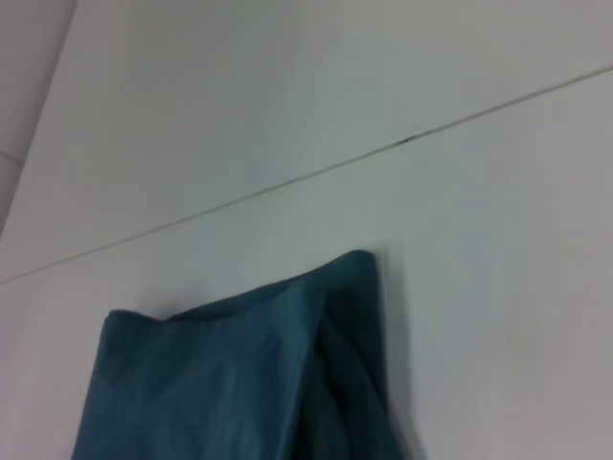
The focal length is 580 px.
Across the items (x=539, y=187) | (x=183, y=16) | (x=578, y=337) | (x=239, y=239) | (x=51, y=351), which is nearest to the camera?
(x=578, y=337)

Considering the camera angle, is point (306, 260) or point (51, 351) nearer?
point (306, 260)

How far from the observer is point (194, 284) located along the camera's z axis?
493 millimetres

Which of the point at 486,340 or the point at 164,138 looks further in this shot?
the point at 164,138

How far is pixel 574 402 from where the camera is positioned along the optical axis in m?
0.268

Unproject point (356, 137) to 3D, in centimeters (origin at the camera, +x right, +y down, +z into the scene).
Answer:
(3.3, -7.1, 43.3)

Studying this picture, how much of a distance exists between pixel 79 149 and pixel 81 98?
10.7 centimetres

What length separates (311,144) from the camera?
1.520ft

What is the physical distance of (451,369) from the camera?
1.026 feet

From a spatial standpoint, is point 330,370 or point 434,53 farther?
point 434,53

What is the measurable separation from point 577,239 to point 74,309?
501mm

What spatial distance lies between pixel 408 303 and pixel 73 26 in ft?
2.849

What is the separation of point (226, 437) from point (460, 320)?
0.524 feet

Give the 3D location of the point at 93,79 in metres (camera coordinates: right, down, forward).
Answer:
(-0.311, -0.217, 0.831)

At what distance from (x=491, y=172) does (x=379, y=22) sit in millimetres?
187

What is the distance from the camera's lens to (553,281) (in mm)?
296

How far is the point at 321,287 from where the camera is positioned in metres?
0.357

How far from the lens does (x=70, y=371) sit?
570 millimetres

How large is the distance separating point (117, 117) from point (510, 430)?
0.610 meters

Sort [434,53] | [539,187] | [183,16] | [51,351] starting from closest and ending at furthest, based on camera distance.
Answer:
1. [539,187]
2. [434,53]
3. [51,351]
4. [183,16]

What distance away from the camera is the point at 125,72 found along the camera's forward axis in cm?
76.5

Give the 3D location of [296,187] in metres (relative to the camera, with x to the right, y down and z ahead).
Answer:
(-0.013, -0.035, 0.455)

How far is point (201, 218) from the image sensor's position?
525mm
